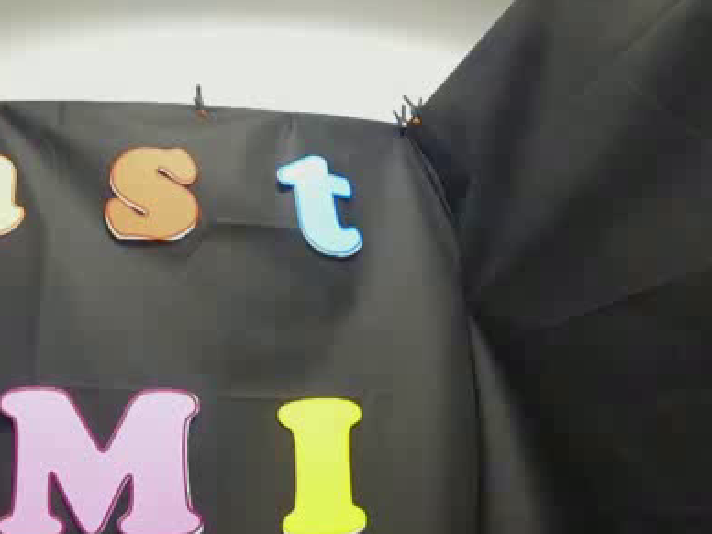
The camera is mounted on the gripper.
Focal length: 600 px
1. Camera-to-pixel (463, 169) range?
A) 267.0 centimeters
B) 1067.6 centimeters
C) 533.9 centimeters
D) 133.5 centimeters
D
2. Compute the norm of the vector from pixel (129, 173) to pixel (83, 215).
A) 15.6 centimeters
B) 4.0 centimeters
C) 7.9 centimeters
A
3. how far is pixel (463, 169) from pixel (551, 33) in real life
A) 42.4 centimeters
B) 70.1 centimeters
A
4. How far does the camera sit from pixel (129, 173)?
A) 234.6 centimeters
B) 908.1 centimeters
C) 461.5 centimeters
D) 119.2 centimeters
D
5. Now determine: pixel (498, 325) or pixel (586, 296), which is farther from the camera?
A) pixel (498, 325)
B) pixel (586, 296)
A
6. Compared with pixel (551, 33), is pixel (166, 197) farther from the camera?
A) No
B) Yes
B
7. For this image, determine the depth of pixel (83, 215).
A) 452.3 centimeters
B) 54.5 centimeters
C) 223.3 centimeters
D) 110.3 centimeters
D
